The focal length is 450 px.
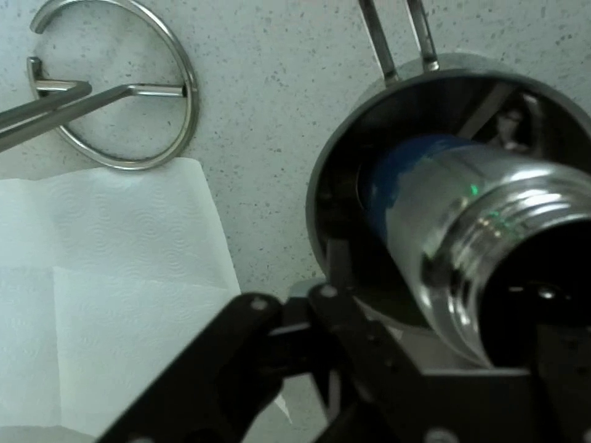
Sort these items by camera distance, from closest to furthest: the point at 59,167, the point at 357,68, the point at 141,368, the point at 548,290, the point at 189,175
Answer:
the point at 548,290
the point at 357,68
the point at 189,175
the point at 59,167
the point at 141,368

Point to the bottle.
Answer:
[457, 179]

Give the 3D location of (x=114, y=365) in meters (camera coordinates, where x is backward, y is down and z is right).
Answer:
(-0.481, 0.150, -0.187)

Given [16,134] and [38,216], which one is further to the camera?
[38,216]

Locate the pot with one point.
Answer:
(313, 203)

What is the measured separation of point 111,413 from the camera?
1.721 feet

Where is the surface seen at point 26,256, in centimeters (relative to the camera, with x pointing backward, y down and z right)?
(-42.2, 3.1, -24.1)

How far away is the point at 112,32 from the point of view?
347 millimetres

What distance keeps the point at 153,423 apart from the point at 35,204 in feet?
1.335

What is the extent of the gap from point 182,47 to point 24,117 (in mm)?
120

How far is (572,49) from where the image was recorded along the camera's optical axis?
0.286m

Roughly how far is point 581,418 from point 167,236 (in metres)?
0.383

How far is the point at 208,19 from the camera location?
328 mm

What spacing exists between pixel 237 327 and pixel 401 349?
3.9 centimetres

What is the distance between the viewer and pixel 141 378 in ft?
1.609

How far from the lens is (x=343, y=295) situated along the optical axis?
124 millimetres

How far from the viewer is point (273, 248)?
41.0cm

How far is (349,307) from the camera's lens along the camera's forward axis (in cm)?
11.6

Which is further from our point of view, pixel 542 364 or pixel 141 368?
pixel 141 368
